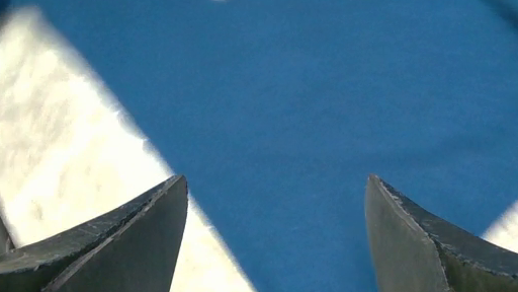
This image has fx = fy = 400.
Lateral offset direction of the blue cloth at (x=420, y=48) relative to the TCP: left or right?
right
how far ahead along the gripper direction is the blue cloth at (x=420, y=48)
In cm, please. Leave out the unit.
16.7
